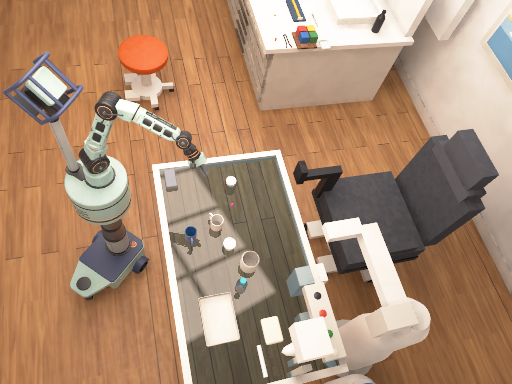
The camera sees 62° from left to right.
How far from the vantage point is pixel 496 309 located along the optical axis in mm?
3739

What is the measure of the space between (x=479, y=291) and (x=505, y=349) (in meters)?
0.50

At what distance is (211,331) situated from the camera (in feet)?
7.45

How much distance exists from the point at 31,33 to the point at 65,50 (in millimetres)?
423

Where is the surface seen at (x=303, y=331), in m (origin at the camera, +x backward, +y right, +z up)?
(-1.984, 0.221, -0.650)

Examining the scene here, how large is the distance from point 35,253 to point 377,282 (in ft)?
8.62

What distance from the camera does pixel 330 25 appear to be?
390.1 centimetres

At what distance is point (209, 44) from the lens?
4.77 m

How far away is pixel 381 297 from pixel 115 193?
1587 millimetres

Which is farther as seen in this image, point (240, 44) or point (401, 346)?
point (240, 44)

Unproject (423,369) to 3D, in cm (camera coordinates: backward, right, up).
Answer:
(-339.4, 133.6, -141.5)

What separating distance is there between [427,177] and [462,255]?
1262mm

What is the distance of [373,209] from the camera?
10.825 ft

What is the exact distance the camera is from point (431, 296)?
3.71m

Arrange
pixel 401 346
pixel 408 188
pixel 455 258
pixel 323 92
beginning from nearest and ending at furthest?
pixel 401 346
pixel 408 188
pixel 455 258
pixel 323 92

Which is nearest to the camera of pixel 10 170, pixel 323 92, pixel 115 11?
pixel 10 170

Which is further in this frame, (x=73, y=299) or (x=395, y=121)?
(x=395, y=121)

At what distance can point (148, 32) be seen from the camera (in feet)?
15.47

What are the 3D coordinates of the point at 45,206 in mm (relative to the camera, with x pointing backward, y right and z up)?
(-3573, -1767, -122)

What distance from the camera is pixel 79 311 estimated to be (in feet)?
10.55

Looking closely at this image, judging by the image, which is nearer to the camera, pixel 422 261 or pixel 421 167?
pixel 421 167

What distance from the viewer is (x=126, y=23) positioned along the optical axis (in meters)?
4.73

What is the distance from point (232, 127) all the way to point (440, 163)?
2052mm
